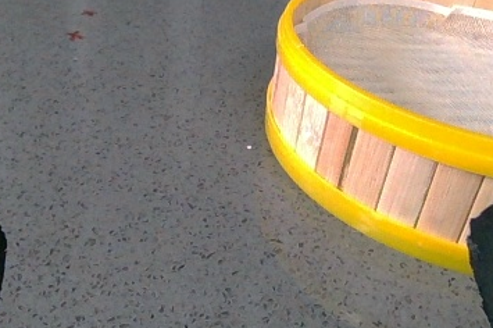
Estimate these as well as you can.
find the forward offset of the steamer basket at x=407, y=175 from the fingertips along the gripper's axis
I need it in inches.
5 inches

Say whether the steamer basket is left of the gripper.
no

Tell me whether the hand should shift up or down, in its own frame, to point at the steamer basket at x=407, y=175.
down

